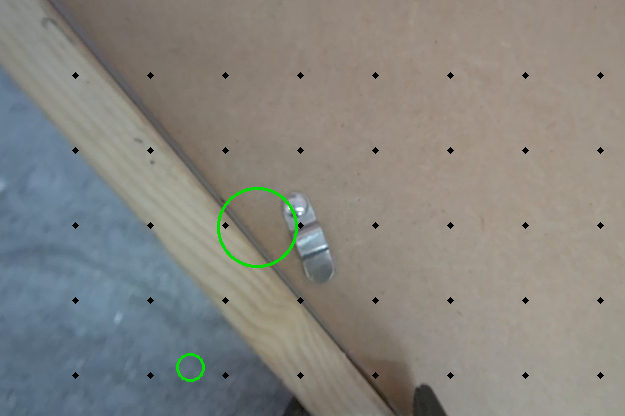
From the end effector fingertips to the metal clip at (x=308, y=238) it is 47 mm.
